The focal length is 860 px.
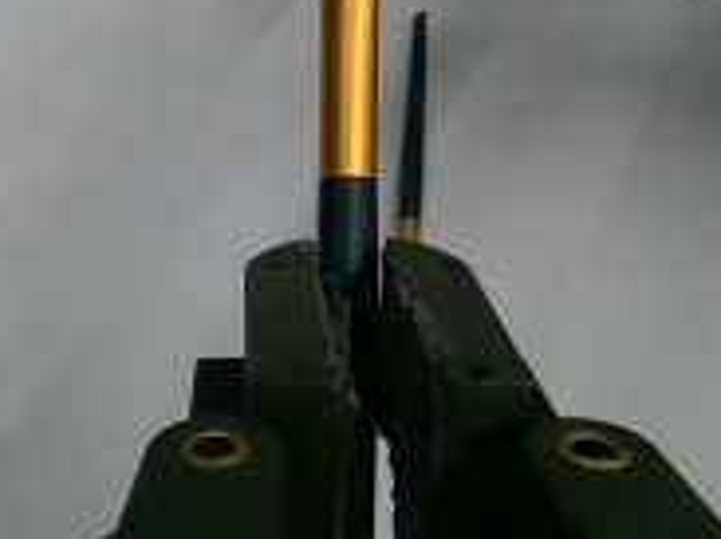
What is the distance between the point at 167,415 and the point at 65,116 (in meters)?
0.110

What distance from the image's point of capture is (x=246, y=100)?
0.958 feet

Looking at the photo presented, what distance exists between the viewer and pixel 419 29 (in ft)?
1.081

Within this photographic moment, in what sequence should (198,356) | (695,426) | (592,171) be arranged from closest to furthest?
1. (198,356)
2. (695,426)
3. (592,171)

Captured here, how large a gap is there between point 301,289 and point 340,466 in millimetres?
21

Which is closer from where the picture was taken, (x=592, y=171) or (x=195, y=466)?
(x=195, y=466)

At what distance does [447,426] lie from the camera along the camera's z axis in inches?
3.04

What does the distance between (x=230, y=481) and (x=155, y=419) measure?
0.163 meters

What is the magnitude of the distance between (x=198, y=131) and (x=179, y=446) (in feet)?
0.724

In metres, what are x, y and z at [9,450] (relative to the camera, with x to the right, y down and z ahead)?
(-0.088, 0.046, 0.207)

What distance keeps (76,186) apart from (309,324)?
0.626ft

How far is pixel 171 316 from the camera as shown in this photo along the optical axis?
24.0 cm

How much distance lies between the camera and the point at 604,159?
31.8 cm

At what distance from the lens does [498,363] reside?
0.080m

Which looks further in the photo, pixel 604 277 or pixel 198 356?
pixel 604 277

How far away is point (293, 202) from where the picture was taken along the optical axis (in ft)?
0.895

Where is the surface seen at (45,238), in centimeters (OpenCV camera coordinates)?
(-9.3, -0.9, 24.3)

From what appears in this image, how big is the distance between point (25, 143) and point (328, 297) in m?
0.198

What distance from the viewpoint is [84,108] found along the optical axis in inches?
10.75

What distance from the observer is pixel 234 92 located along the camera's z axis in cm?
29.2

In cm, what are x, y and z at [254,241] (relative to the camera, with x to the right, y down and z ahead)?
(-3.3, -0.9, 26.1)

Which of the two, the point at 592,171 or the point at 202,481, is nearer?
the point at 202,481

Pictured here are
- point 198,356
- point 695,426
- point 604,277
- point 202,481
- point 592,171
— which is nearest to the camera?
point 202,481
